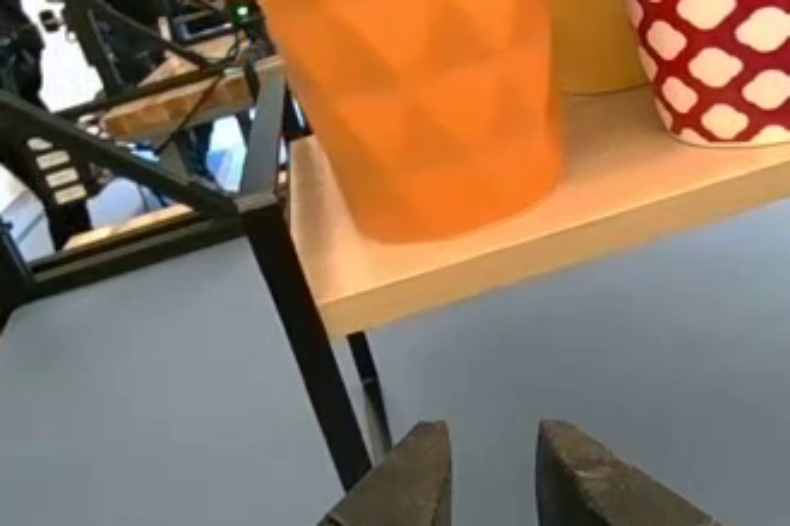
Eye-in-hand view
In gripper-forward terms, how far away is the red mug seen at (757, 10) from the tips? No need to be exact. 13 centimetres
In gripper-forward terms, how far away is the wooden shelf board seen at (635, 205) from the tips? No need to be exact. 12 centimetres
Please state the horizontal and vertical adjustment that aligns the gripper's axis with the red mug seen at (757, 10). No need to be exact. right by 7 centimetres, then up by 6 centimetres
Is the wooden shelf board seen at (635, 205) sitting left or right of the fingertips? right
